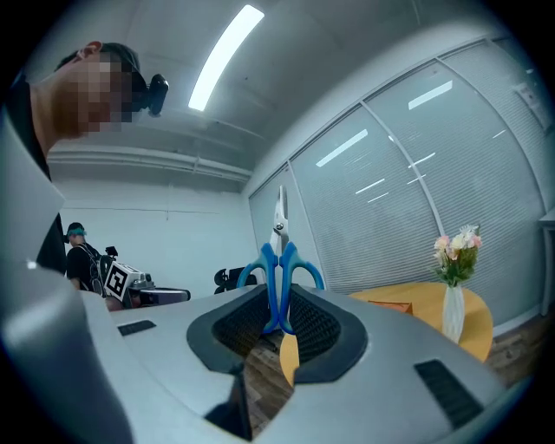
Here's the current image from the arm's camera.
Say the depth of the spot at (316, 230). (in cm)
around 133.5 centimeters
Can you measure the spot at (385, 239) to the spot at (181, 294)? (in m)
around 1.220 meters
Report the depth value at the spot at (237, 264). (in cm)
around 200.5 centimeters
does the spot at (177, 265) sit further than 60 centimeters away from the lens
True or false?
true
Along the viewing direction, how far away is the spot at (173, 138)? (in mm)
around 1709 millimeters
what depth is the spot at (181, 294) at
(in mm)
around 214 millimeters
